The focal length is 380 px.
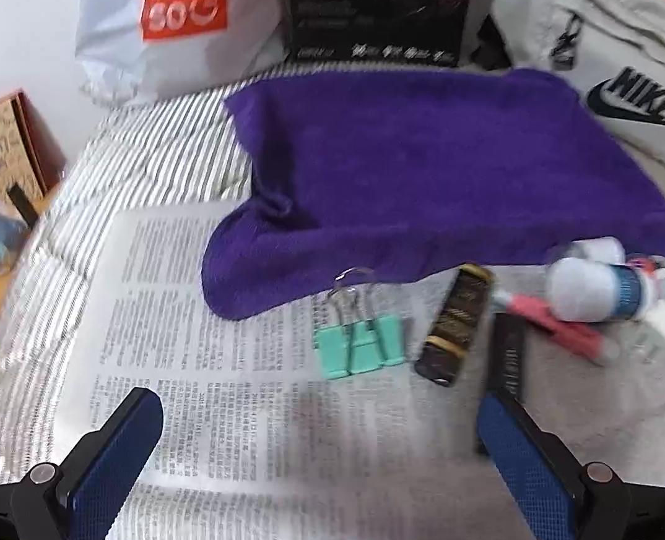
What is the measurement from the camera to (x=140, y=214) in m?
0.252

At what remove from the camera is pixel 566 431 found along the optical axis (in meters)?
0.159

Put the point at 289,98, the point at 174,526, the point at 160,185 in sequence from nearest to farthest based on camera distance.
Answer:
the point at 174,526 < the point at 160,185 < the point at 289,98

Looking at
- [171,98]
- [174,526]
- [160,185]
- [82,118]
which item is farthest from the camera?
[82,118]

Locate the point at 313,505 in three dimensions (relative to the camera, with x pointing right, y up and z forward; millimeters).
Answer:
(-8, -103, 143)

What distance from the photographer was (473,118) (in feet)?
1.085

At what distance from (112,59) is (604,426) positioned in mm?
522

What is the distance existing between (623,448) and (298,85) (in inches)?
14.45

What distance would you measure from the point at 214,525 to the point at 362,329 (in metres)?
0.118

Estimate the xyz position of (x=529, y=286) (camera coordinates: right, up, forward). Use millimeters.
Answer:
(125, -9, 219)

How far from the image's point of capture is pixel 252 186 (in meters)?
0.222

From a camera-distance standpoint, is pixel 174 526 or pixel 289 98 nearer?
pixel 174 526

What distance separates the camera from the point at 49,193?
567 mm

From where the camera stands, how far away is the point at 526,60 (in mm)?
364

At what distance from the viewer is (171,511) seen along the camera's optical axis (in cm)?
13.7

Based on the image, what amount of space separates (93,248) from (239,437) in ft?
0.594

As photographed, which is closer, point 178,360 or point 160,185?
point 178,360

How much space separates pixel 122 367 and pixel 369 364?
13.5 centimetres

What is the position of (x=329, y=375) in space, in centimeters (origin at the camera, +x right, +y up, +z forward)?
(-0.2, -5.2, 18.2)

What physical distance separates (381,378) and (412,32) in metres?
0.398

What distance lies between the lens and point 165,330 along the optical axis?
199 millimetres

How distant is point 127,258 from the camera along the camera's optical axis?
22.9 cm

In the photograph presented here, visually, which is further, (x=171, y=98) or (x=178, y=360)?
(x=171, y=98)
